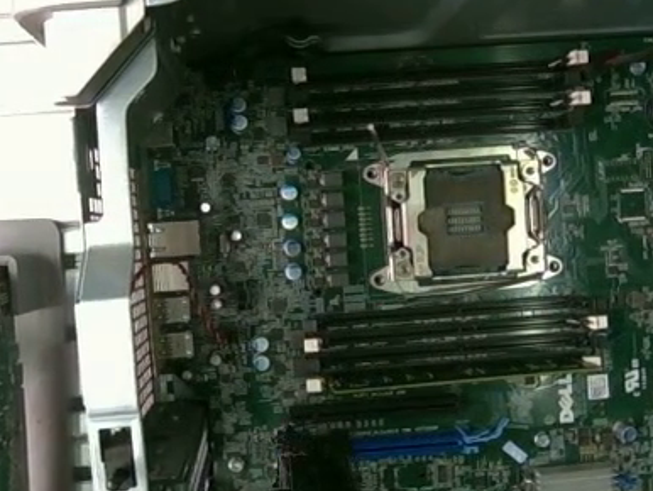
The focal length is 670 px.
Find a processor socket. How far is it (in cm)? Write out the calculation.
Position in the image: (464, 209)
Edge pixels: (386, 226), (543, 214)
Span in the image = sqrt((543 - 386)**2 + (226 - 214)**2) = 157 px
Physical span ~ 8.3 cm
Distance = focal length * physical span / span in the image = 670 * 8.3 / 157 = 35.4 cm
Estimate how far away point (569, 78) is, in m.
0.332
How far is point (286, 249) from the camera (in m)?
0.343
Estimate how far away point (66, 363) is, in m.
0.366
